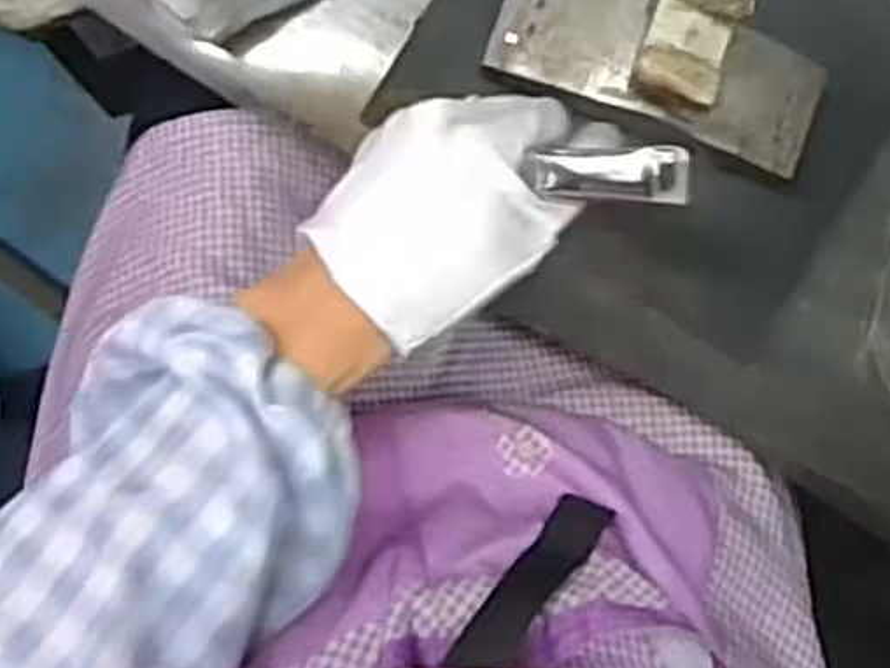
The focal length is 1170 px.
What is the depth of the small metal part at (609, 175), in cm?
41.5
